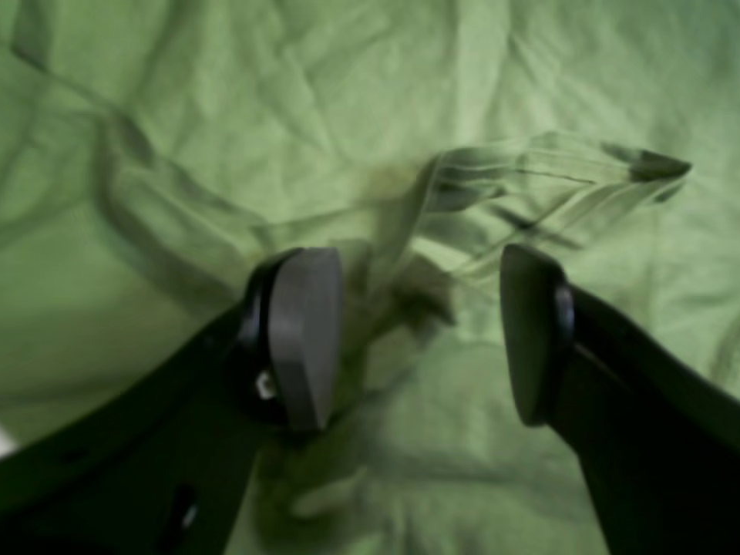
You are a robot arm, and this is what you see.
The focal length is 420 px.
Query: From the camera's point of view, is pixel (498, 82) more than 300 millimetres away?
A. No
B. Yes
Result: A
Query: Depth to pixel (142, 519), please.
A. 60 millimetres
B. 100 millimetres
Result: A
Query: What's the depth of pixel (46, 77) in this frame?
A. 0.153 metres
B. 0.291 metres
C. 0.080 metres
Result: A
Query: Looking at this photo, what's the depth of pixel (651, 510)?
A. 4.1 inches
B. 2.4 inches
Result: B
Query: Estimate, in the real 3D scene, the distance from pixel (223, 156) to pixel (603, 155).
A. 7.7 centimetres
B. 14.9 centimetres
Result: B
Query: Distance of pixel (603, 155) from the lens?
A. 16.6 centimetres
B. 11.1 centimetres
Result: A
